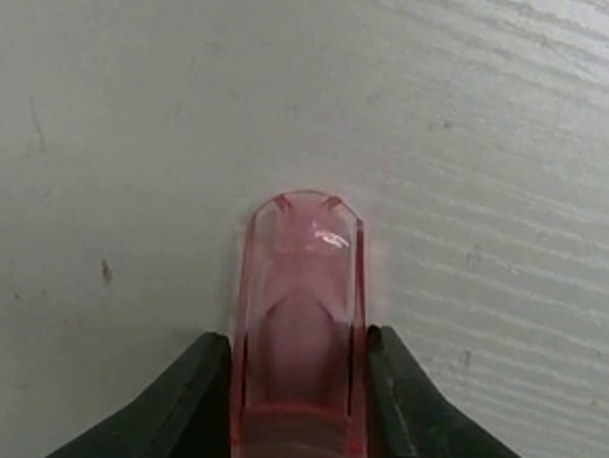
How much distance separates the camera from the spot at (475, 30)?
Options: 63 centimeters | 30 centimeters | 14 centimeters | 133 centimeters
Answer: 14 centimeters
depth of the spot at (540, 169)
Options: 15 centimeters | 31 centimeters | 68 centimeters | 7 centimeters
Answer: 15 centimeters
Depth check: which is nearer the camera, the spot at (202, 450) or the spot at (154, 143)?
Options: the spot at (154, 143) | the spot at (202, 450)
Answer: the spot at (202, 450)
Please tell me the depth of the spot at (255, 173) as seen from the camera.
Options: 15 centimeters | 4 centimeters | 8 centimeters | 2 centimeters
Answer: 15 centimeters
